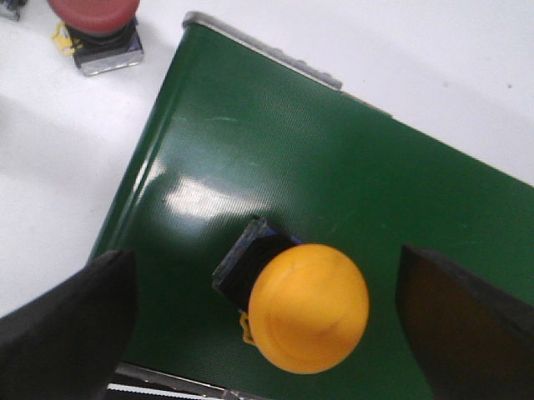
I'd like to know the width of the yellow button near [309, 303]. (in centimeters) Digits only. 3.9
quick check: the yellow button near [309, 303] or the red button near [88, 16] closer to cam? yellow button
